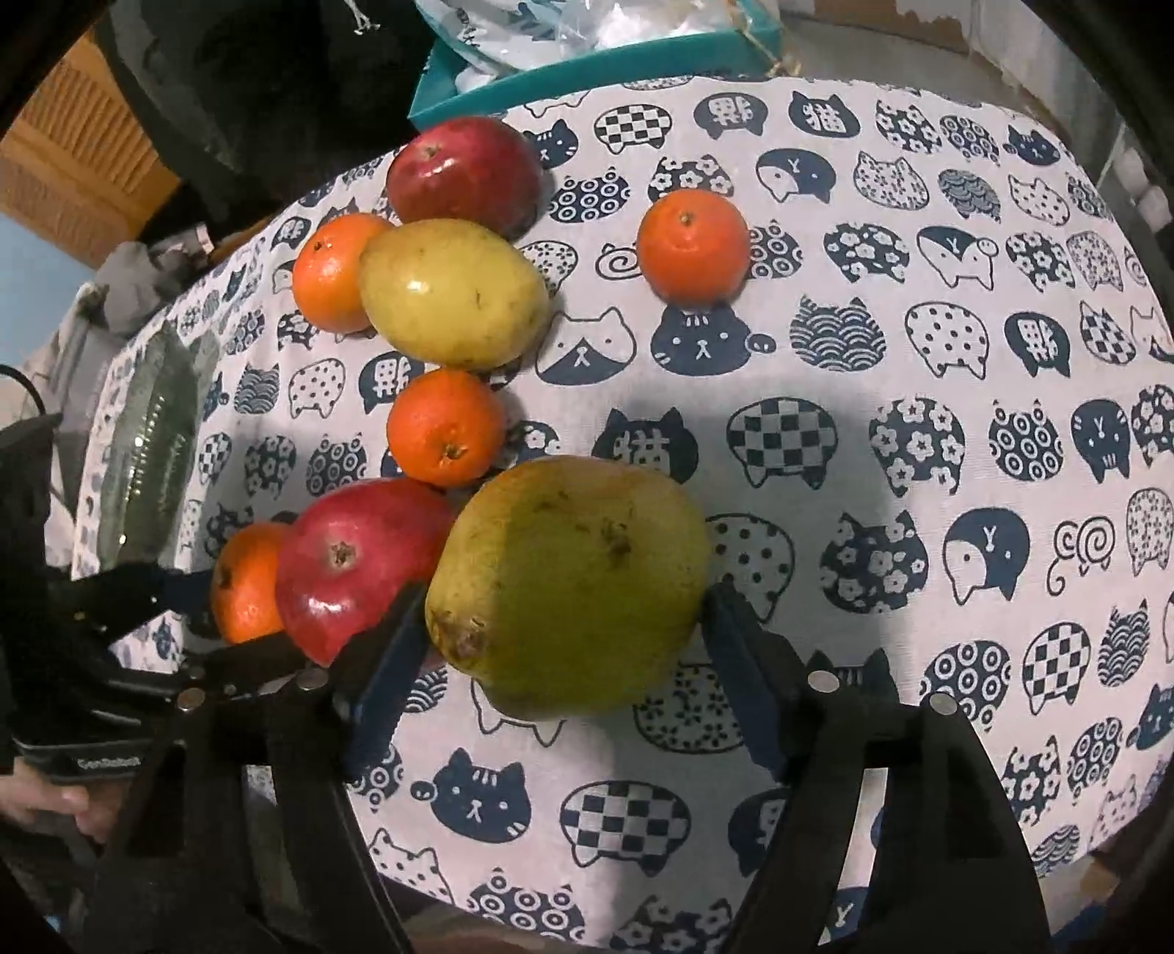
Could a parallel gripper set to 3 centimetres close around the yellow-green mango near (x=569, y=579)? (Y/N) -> N
